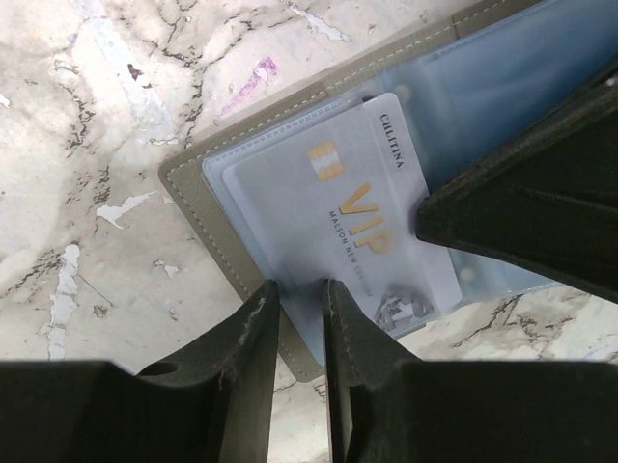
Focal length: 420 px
Moving the card holder @ x=474, y=87 which way, left or right, would make it less off-centre in the picture? Answer: left
From the viewpoint of someone looking back toward the camera, is the card holder @ x=474, y=87 on their left or right? Answer: left
